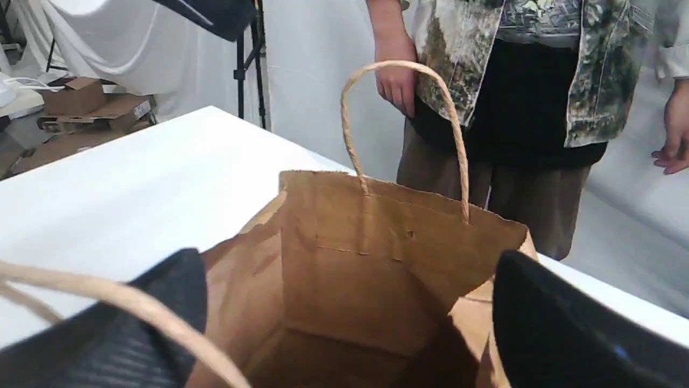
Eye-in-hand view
| pixel 36,346 range from camera | 7.2 cm |
| depth of pixel 61,229 | 73.2 cm |
| distance from camera to pixel 181,307 | 10.3 cm |
| camera depth of pixel 156,292 | 9.3 cm |
| spatial distance pixel 230,217 to pixel 61,229 | 25.0 cm |
